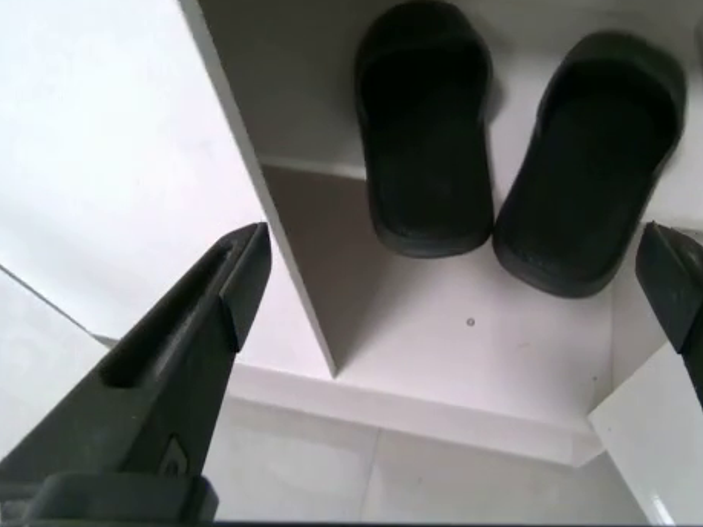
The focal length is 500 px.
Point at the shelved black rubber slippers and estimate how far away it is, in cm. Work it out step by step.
Position in the image: (426, 135)
Endpoints: (360, 129), (484, 129)
Size in the image = 484 − 360 = 124 px
Real size ≈ 7.4 cm
Depth = focal length × real size ÷ size in the image = 500 × 7.4 ÷ 124 = 29.8 cm
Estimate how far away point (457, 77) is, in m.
0.314
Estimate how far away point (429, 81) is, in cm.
31.4
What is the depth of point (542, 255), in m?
0.256
